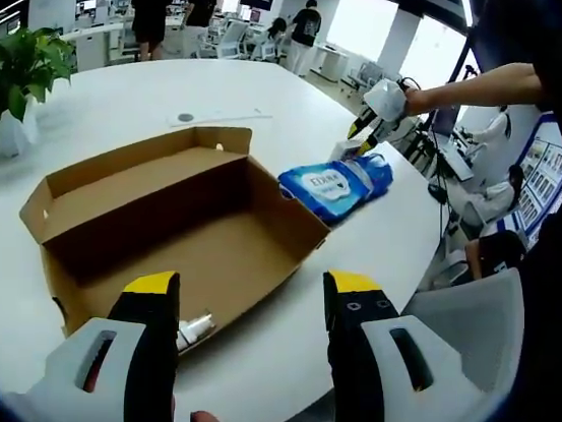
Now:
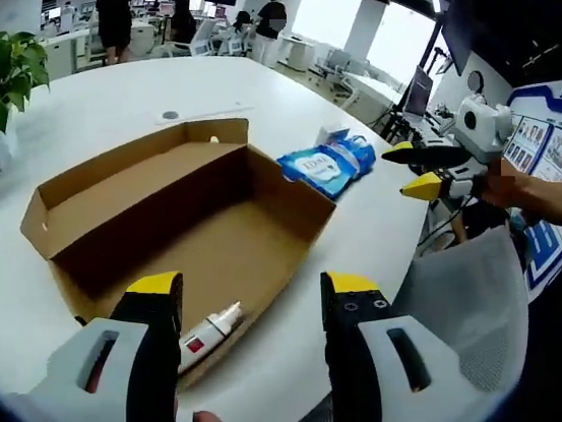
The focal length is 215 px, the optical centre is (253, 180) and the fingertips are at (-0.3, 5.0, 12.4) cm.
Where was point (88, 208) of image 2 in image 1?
[89, 202]
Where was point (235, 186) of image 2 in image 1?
[233, 196]
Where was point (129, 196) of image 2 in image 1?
[128, 194]
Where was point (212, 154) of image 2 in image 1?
[213, 161]
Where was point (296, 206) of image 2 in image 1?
[290, 225]
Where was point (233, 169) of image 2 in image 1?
[232, 179]
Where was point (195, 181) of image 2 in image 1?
[193, 186]
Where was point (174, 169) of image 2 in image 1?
[174, 172]
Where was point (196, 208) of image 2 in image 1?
[192, 214]
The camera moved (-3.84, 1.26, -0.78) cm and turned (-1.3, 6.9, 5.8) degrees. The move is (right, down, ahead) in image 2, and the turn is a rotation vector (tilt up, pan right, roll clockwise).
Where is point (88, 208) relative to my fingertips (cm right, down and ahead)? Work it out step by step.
Same point in image 1: (89, 202)
Lens distortion: too large to triangulate
Estimated depth ≈ 19.9 cm
Right of the camera ≈ -19.6 cm
Down from the camera ≈ 3.4 cm
From the fingertips = (right, down, depth) - fingertips = (-19.6, 3.4, 19.9) - (-0.3, 5.0, 12.4) = (-19.3, -1.6, 7.5) cm
Would the fingertips close on that exact spot? no
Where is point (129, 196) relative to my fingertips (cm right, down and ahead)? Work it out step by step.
Same point in image 1: (128, 194)
Lens distortion: too large to triangulate
Estimated depth ≈ 20.9 cm
Right of the camera ≈ -13.7 cm
Down from the camera ≈ 1.8 cm
From the fingertips = (right, down, depth) - fingertips = (-13.7, 1.8, 20.9) - (-0.3, 5.0, 12.4) = (-13.4, -3.2, 8.5) cm
Would the fingertips close on that exact spot? no
